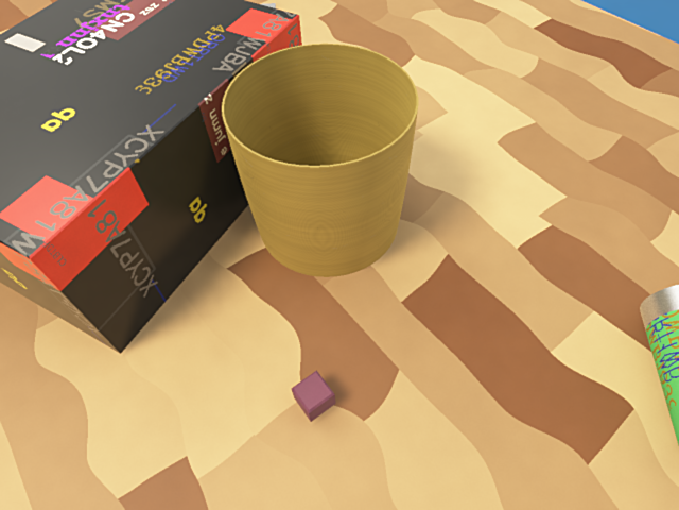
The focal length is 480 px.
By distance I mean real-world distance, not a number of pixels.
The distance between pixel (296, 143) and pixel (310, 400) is 194 millimeters.
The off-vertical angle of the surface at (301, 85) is 1°.
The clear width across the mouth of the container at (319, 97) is 111 millimeters.
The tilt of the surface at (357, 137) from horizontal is 87°.
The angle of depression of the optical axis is 54°.
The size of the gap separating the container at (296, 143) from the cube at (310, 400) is 74 millimeters.
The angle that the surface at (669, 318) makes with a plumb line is 32°.
